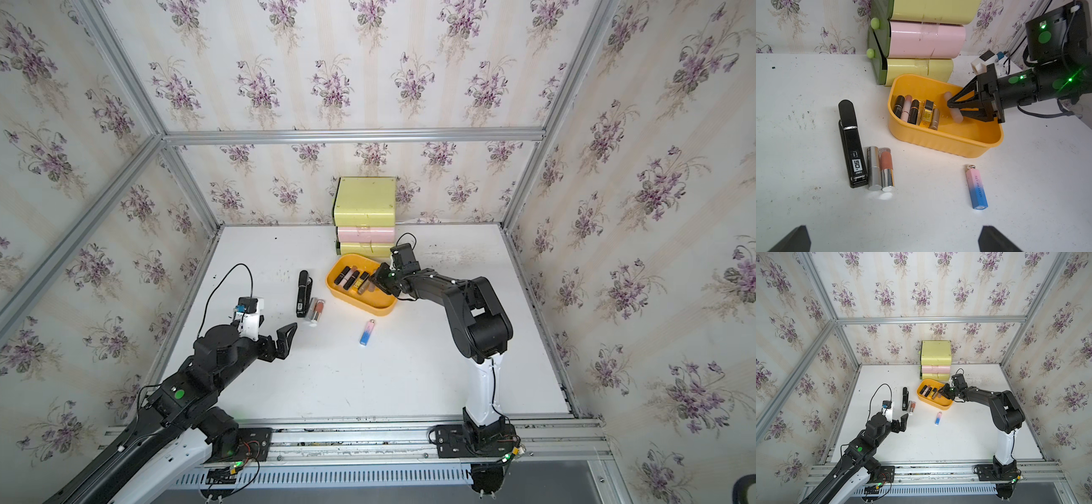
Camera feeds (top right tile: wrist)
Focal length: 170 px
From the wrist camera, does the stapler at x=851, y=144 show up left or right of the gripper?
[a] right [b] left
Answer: [b]
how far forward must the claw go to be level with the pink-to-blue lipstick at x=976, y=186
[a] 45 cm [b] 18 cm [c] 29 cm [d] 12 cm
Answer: [b]
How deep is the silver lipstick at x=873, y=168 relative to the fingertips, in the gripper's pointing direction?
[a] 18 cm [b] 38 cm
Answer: [a]
